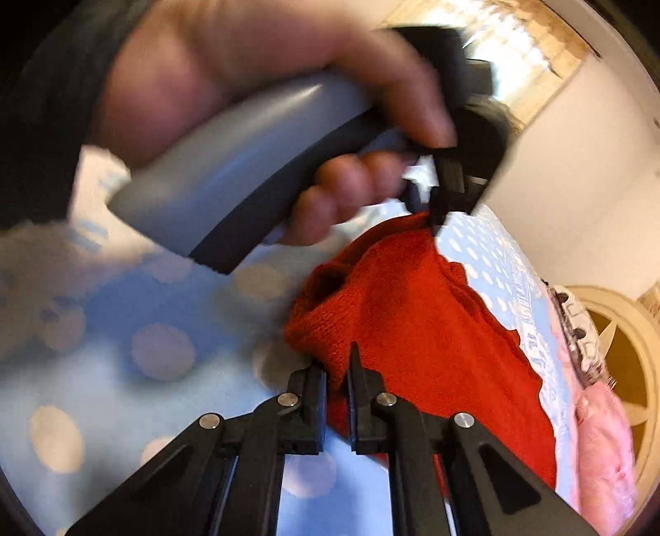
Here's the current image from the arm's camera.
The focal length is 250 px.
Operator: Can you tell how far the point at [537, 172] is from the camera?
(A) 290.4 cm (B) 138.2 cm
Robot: B
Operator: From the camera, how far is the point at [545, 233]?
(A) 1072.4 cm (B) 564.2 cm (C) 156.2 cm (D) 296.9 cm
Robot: C
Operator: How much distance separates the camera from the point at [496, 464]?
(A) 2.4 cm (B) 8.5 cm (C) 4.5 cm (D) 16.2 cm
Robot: C
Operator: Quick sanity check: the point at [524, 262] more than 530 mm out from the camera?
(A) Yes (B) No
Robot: A
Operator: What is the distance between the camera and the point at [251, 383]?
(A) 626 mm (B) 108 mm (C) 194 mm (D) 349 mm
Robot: B
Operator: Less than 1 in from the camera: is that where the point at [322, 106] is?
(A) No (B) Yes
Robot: A
